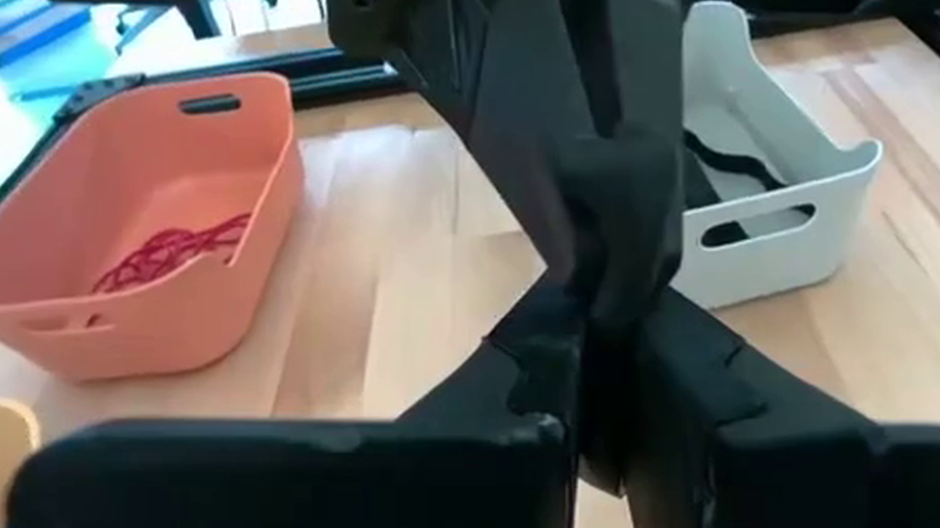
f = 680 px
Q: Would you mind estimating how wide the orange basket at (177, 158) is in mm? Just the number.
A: 213
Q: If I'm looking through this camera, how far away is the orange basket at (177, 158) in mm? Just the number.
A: 501
